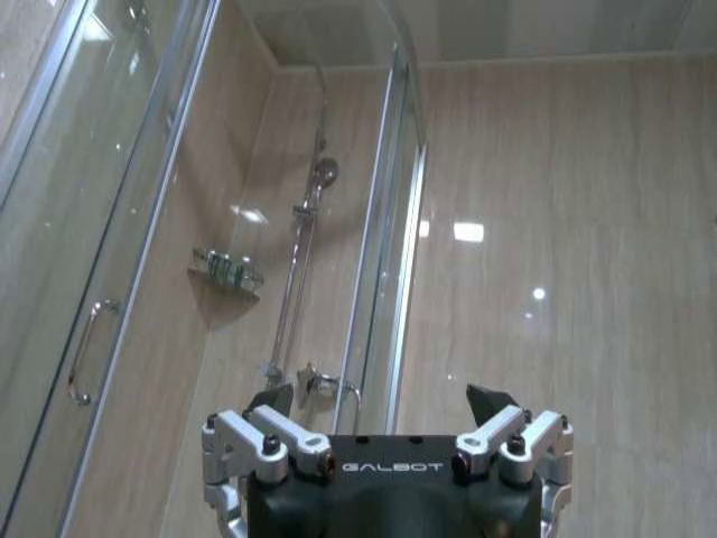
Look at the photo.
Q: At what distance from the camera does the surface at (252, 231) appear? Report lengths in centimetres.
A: roughly 172.7 cm
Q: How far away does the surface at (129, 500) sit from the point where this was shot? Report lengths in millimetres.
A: roughly 1286 mm
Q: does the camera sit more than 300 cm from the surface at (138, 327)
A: no
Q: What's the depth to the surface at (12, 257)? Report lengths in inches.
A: roughly 36.1 in
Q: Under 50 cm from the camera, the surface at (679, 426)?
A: no
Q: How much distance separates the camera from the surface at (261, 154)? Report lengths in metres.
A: roughly 1.845 m
